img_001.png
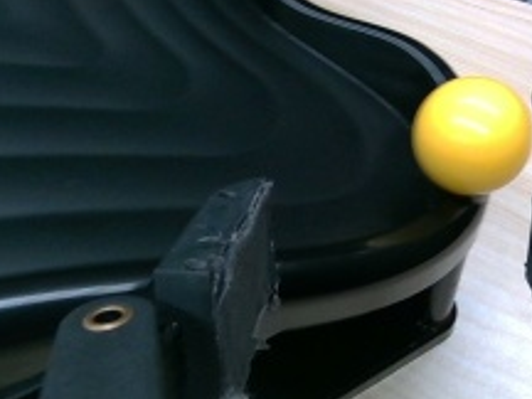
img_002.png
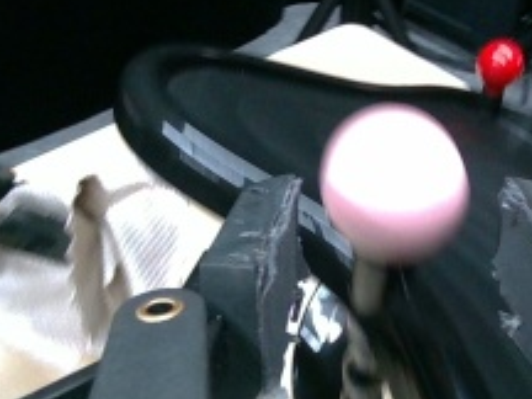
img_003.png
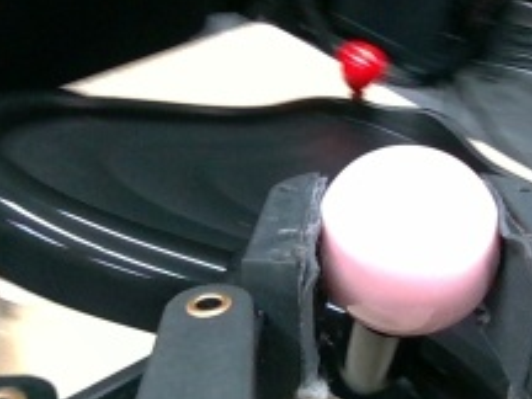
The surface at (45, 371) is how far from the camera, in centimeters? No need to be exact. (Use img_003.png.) Around 34 cm.
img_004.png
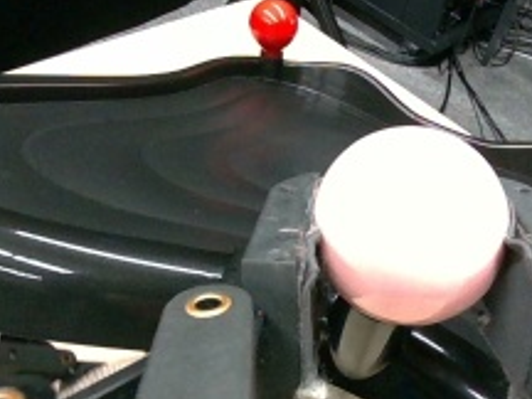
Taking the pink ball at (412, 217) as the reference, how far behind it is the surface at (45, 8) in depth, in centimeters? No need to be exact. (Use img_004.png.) My estimate is 118 cm.
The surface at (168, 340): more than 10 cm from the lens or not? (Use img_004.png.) Nope
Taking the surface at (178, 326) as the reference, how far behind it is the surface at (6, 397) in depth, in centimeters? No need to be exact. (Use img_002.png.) 29 cm, approximately.
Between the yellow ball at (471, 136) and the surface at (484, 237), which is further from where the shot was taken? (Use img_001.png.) The surface at (484, 237) sits farther back.
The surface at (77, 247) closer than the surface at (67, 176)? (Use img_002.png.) Yep
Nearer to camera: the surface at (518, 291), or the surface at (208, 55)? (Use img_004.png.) That would be the surface at (518, 291).
